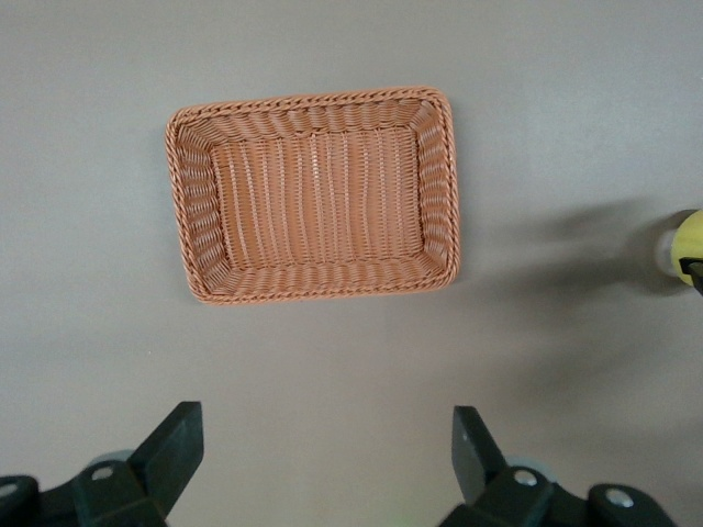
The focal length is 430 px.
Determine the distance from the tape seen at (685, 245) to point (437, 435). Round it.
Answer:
0.42 meters
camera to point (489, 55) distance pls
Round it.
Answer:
0.54 meters
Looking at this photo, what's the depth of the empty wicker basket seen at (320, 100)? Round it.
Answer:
0.50 meters
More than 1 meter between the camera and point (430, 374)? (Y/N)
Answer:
N
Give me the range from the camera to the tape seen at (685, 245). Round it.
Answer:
0.54 meters
